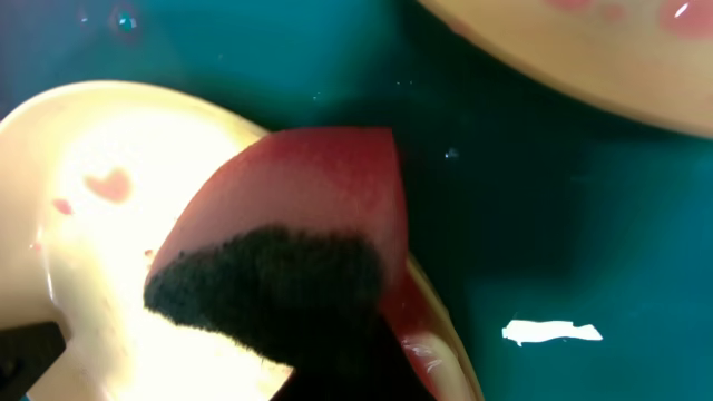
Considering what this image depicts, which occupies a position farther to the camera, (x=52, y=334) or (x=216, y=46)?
(x=52, y=334)

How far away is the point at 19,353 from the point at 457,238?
172 millimetres

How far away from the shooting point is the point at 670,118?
6.9 cm

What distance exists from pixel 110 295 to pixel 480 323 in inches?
5.45

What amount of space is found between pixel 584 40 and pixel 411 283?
0.068m

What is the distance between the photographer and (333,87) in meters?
0.091

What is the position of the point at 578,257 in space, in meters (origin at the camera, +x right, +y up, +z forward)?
(0.053, -0.014, 0.085)

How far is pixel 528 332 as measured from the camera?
0.095 m

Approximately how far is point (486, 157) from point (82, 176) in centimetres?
13.4

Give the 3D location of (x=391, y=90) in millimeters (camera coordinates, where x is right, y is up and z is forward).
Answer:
(9, 26, 87)

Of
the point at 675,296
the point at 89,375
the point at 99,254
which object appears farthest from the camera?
the point at 89,375

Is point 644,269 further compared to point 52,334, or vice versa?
point 52,334

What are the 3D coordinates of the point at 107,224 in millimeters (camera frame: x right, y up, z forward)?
(-89, -9, 130)

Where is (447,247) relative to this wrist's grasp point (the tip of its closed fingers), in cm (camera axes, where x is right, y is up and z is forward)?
(2.5, 2.2, 0.1)

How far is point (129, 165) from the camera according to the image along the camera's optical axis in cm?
11.8

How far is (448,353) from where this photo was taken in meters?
0.102

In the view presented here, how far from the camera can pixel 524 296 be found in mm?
92

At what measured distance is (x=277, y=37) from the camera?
0.298 ft

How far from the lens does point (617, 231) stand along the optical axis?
0.080 metres

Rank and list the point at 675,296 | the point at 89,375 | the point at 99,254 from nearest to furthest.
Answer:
the point at 675,296 → the point at 99,254 → the point at 89,375

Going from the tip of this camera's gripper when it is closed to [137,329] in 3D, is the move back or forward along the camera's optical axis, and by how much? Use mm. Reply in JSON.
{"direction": "forward", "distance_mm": 49}

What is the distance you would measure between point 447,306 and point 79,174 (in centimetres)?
13.2

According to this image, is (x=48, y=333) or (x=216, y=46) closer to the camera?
(x=216, y=46)

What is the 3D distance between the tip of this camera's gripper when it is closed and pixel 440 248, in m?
0.032

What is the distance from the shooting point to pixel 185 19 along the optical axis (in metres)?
0.099

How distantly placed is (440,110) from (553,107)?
24 millimetres

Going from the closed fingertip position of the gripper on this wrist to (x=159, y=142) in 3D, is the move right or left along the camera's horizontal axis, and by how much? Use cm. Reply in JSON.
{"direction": "left", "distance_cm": 6.0}
